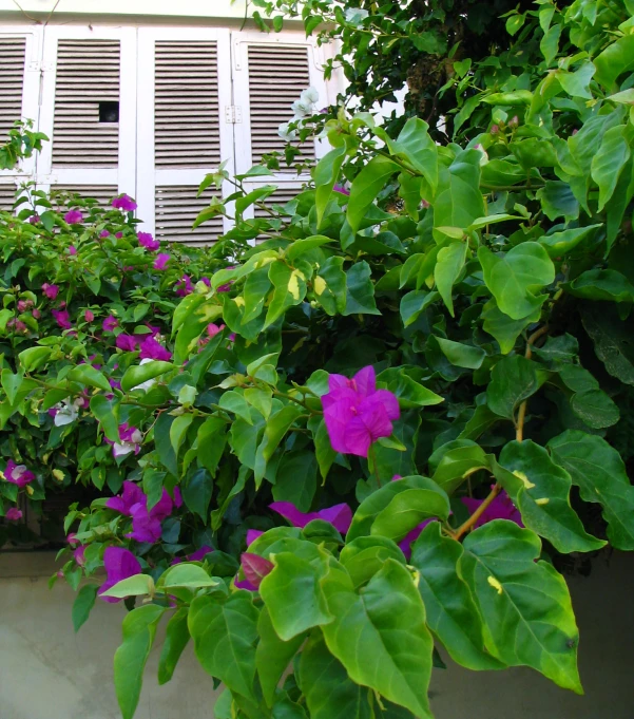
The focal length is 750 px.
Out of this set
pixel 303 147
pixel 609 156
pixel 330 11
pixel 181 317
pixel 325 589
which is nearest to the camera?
pixel 325 589

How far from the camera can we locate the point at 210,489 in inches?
32.2

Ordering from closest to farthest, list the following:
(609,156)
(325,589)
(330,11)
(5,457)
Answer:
(325,589), (609,156), (5,457), (330,11)

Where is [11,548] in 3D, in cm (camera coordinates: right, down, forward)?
(-71, 44, 173)

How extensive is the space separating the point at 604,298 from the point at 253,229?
0.46m

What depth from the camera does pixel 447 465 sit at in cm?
52

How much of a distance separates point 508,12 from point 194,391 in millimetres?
1234

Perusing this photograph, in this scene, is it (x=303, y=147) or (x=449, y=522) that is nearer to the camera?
(x=449, y=522)

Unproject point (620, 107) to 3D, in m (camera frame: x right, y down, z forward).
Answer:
(0.24, -0.20, 0.60)

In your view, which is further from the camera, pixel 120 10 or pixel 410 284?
pixel 120 10

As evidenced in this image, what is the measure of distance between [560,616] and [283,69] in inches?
110

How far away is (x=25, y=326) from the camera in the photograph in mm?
1643

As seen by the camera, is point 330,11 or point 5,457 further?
point 330,11

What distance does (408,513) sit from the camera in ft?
1.49

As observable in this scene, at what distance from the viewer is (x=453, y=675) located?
5.15 ft

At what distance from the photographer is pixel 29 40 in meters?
2.82

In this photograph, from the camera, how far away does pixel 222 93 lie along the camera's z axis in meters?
2.83

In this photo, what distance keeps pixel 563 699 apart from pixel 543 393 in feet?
3.69

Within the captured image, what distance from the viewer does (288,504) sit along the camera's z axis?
65 centimetres

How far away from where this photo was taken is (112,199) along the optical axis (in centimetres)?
217

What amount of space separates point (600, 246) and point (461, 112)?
65cm

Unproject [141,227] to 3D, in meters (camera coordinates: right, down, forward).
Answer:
(-0.62, -0.46, 2.63)

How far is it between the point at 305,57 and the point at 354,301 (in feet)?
8.03
